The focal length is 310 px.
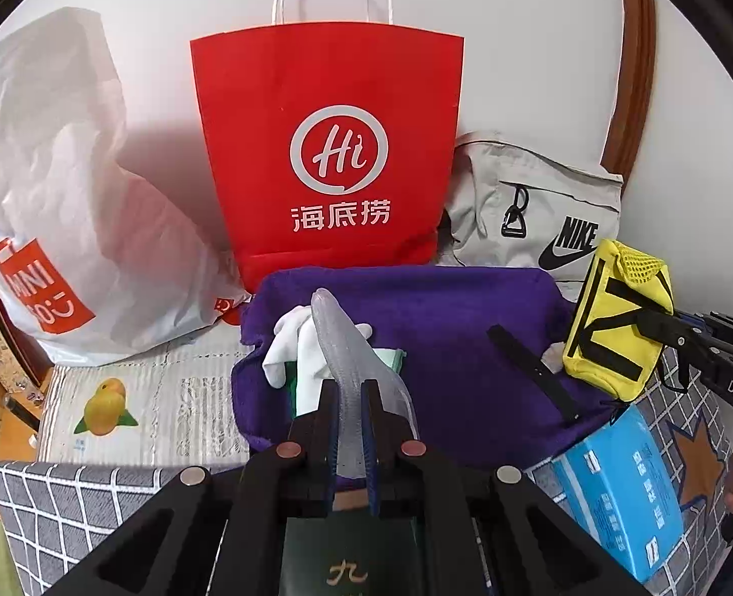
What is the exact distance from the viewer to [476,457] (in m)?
0.215

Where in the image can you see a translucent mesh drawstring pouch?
[348, 358]

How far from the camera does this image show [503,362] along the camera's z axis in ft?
0.933

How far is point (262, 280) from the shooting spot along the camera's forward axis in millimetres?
324

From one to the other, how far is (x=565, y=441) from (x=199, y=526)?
0.826ft

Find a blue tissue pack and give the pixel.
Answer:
(620,494)

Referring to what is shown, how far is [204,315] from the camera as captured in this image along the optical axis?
0.281m

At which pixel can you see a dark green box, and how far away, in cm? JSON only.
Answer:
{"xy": [348, 565], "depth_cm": 11.5}

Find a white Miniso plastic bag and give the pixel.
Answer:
(51, 212)

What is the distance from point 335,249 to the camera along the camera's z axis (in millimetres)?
318

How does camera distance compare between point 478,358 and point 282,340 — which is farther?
point 478,358

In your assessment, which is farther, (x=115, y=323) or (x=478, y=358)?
(x=478, y=358)

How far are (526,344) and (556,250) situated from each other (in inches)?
5.47

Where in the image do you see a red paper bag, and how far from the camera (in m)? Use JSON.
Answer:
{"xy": [328, 162], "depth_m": 0.250}

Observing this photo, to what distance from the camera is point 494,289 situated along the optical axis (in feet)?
1.128

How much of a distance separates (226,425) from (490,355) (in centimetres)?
25.5

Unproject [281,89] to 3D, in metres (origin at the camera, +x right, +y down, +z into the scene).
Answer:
(-0.063, -0.164, 0.196)

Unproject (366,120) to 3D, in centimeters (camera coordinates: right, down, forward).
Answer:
(0.2, -15.0, 23.0)

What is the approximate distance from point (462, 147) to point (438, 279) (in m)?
0.164

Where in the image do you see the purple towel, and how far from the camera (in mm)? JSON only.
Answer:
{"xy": [454, 343], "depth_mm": 298}

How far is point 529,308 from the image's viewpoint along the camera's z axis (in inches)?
13.11

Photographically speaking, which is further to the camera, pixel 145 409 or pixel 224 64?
pixel 145 409

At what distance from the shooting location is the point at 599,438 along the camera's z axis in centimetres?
17.1
